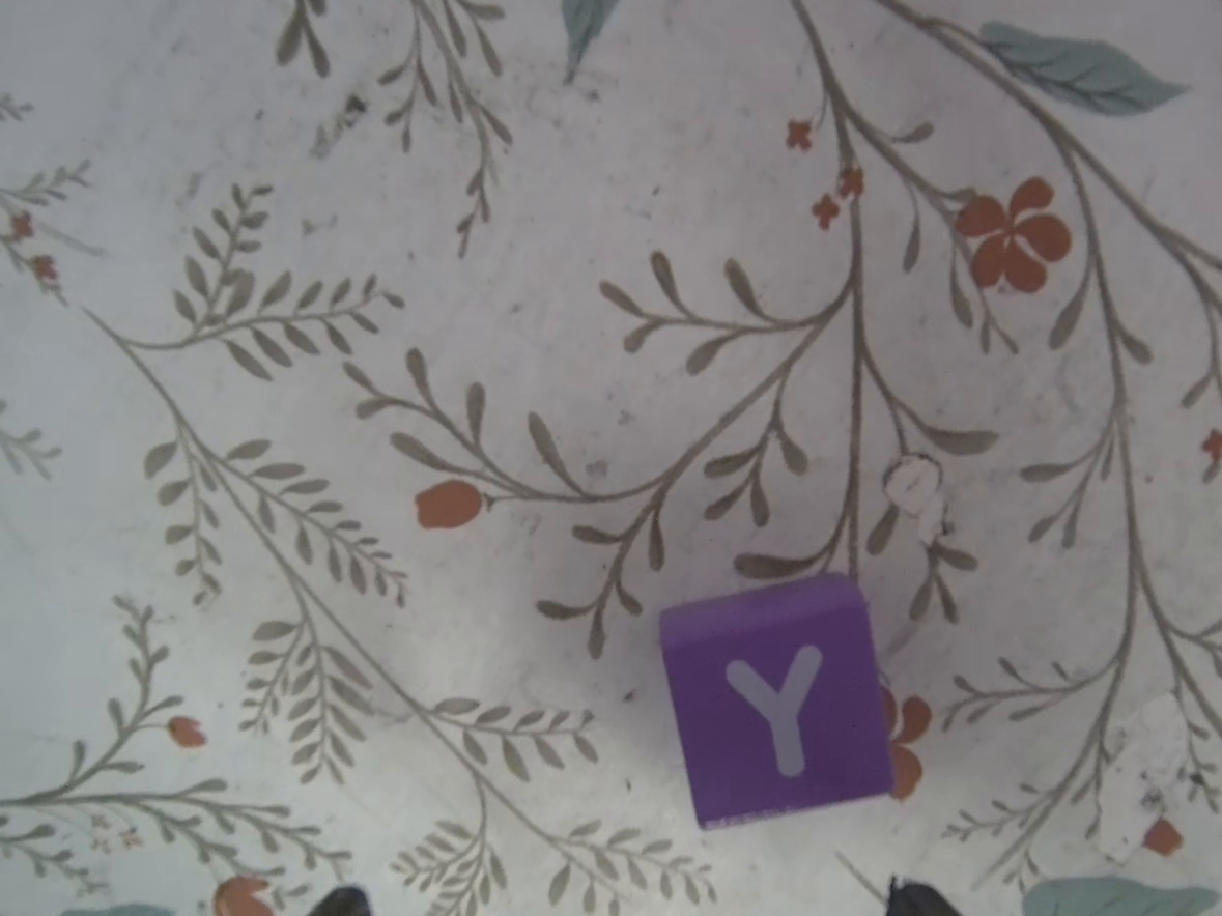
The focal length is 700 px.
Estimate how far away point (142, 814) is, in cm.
12.5
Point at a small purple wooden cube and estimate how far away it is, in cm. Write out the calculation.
Location: (769, 657)
Endpoints: (677, 719), (877, 679)
Span in pixels = √((877 - 677)² + (719 - 679)²) = 204 px
Actual span ≈ 2.9 cm
Distance from the camera = focal length · actual span / span in pixels = 700 · 2.9 / 204 = 10.0 cm
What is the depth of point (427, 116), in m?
0.105
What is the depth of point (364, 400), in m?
0.112
